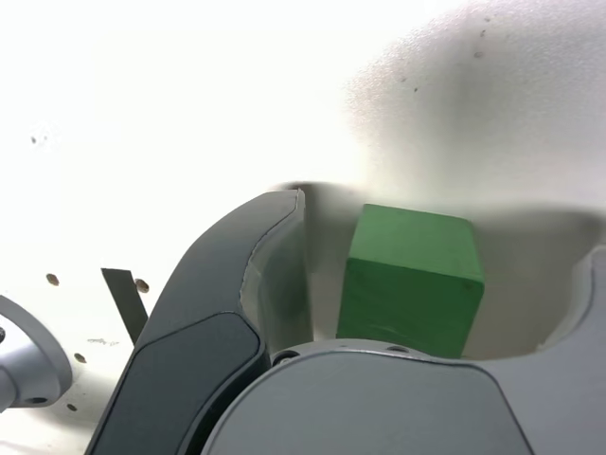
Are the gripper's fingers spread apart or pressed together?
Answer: Spread apart
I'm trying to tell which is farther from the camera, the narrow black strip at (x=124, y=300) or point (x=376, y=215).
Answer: The narrow black strip at (x=124, y=300).
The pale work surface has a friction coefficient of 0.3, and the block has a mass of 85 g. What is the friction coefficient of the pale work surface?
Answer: The pale work surface has a friction coefficient of 0.3.
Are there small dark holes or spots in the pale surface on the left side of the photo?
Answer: Yes, there are several small dark holes or spots there.
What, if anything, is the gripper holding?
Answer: It doesn't appear to be gripping anything, though a green block sits between its fingers.
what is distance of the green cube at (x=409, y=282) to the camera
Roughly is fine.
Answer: About 11 centimeters.
